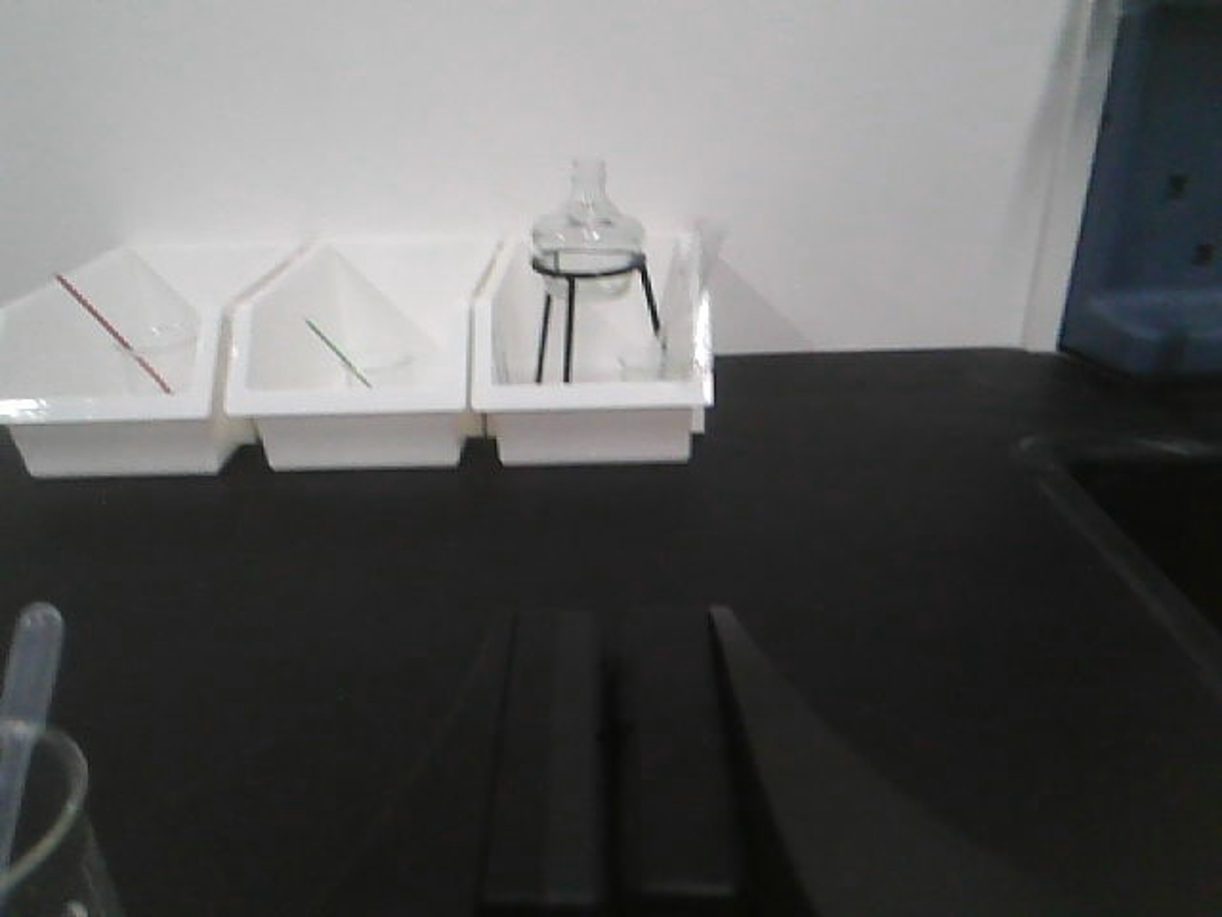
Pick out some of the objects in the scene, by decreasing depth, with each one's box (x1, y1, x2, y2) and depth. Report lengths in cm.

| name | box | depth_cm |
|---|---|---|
| white plastic bin | [225, 239, 495, 470] | 80.0 |
| clear glass flask | [533, 159, 645, 298] | 63.1 |
| white plastic bin | [0, 245, 292, 478] | 60.5 |
| white plastic bin | [472, 233, 712, 464] | 59.7 |

